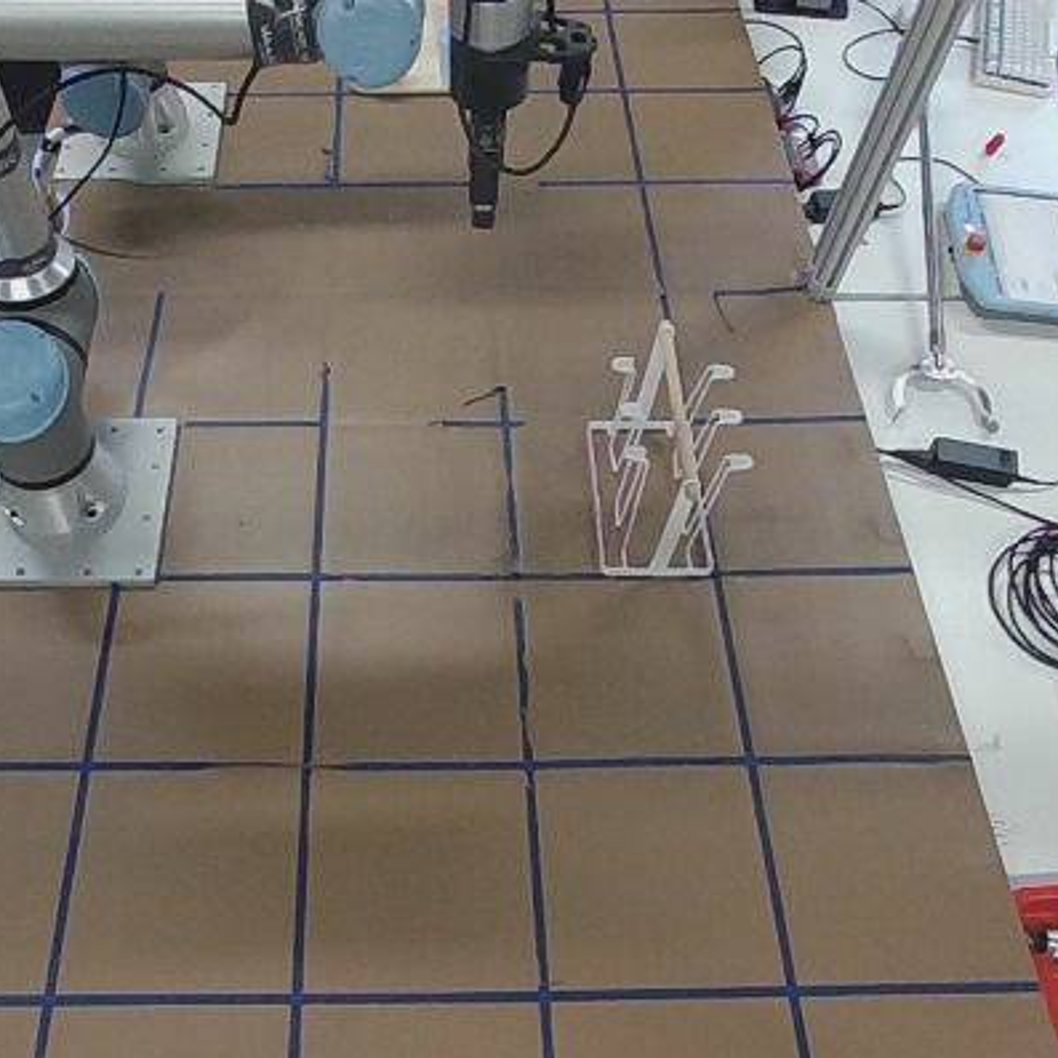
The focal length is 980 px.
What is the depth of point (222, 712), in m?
1.093
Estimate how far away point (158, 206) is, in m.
1.505
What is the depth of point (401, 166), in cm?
156.0
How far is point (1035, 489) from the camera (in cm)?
132.8
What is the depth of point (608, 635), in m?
1.139
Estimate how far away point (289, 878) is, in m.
1.003
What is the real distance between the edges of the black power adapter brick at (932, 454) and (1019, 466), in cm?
11.9
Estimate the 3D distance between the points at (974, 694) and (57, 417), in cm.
110.6
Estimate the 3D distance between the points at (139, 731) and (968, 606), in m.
1.022
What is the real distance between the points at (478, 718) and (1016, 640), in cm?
68.9
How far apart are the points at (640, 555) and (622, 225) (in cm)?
60.3
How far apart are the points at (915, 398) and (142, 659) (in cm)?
112.8
